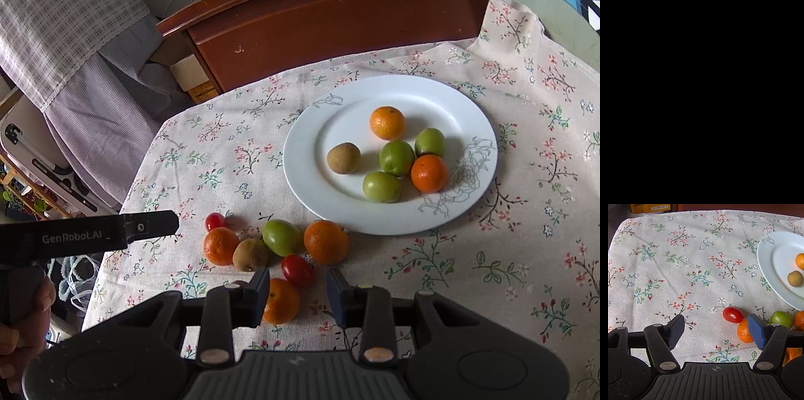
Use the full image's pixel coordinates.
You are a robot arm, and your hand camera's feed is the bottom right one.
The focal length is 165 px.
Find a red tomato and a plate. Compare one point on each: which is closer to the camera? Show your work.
Red tomato: at (732, 314), depth ~ 21.1 cm
Plate: at (767, 248), depth ~ 30.5 cm
Depths: 21.1 < 30.5
Closer: red tomato
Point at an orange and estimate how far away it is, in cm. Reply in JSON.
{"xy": [744, 334], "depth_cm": 19.3}
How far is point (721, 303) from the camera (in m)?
0.238
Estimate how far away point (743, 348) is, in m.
0.202
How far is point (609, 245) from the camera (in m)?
0.416
